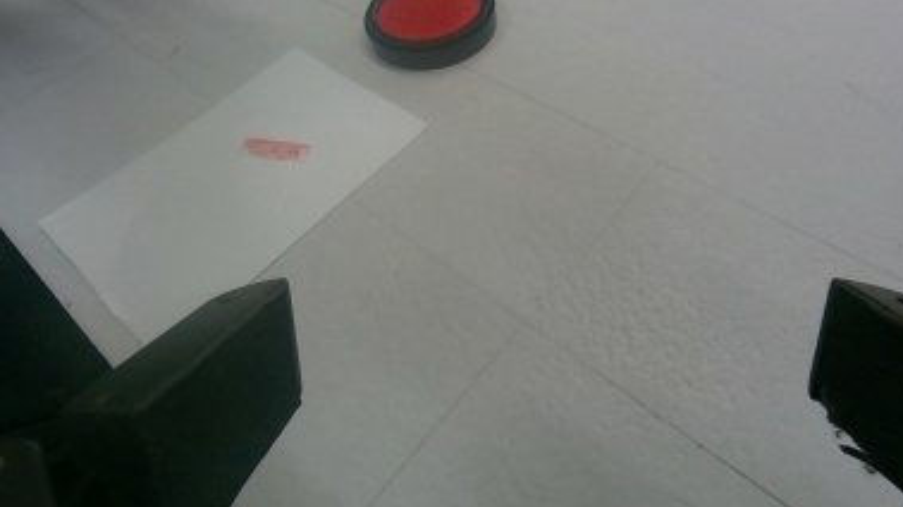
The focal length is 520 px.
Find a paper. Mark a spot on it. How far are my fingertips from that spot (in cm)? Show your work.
Where the fingertips would meet: pixel (546, 294), depth: about 11.2 cm
Paper: pixel (173, 233), depth: about 22.3 cm
Forward = object depth - fingertip depth = 22.3 - 11.2 = 11.1 cm
Right of the fingertips: about -15.3 cm
Down from the fingertips: about -2.0 cm
Straight-line distance = sqrt(forward^2 + right^2 + down^2) = sqrt(11.1^2 + (-15.3)^2 + (-2.0)^2) = 19.0 cm
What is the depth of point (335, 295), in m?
0.200
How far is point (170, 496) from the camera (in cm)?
5.8
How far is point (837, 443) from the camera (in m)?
0.156
